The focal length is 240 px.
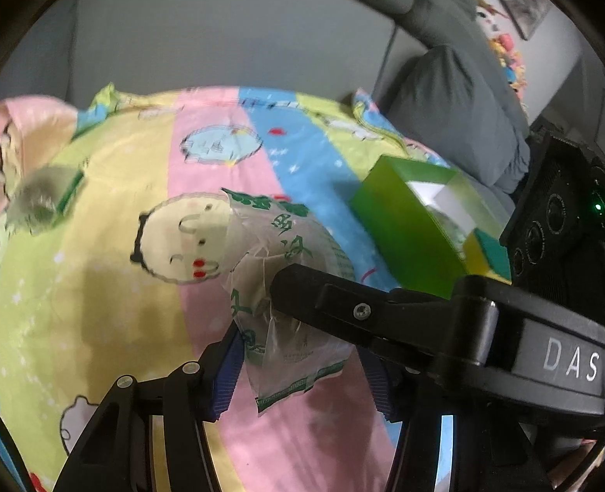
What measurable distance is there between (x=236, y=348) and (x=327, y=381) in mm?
92

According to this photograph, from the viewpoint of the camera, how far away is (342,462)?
11.4 cm

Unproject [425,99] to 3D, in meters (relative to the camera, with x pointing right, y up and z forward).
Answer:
(0.292, 0.354, 0.439)

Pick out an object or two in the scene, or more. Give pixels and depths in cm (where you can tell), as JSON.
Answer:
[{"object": "plain grey wall", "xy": [228, 38]}, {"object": "cartoon-printed quilt", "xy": [123, 236], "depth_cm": 16.4}, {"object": "striped cartoon bedspread", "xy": [111, 298], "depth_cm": 13.3}]

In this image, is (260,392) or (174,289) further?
(174,289)

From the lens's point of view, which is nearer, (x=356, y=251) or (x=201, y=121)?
(x=356, y=251)

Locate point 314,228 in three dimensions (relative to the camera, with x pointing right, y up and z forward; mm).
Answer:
(6, 8, 111)

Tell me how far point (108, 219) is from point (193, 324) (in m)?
0.13

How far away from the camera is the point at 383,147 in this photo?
1.371 feet

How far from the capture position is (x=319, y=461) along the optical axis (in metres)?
0.11

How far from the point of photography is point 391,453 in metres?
0.12

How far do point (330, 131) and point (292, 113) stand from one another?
0.262ft

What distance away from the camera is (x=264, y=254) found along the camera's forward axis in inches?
3.90

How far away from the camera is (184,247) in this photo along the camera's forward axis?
0.18 meters

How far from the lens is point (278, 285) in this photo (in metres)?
0.08

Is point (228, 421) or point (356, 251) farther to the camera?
point (356, 251)

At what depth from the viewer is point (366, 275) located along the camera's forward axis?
0.21 meters

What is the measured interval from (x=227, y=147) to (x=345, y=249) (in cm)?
19.2
